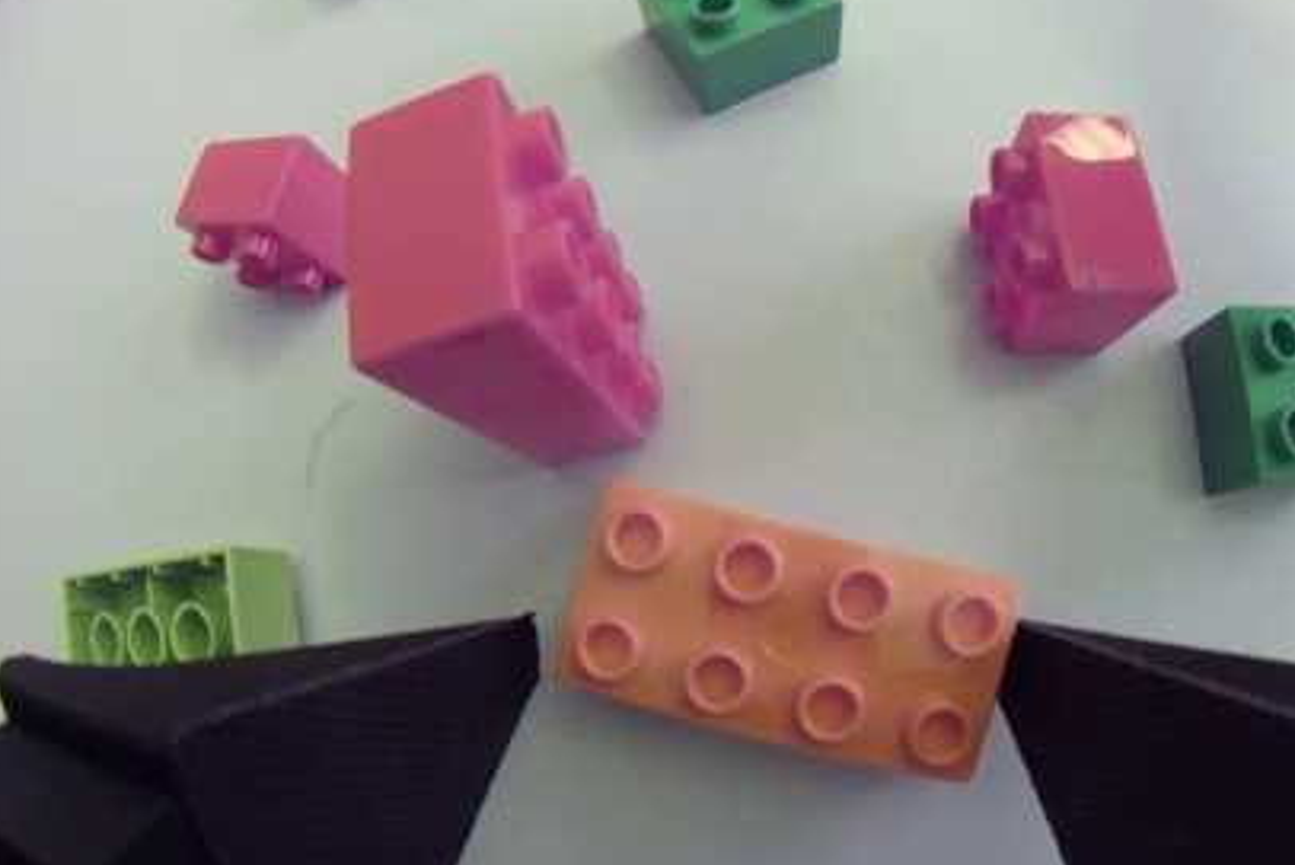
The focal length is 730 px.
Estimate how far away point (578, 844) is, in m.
0.112
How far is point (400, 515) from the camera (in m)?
0.124
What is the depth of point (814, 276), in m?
0.128
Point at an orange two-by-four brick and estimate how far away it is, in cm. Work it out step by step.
Location: (802, 639)
Endpoints: (761, 738), (813, 534)
Apparent span = sqrt((813 - 761)**2 + (738 - 534)**2) = 211 px
Physical span ~ 2.9 cm
Depth = focal length * physical span / apparent span = 730 * 2.9 / 211 = 10.0 cm
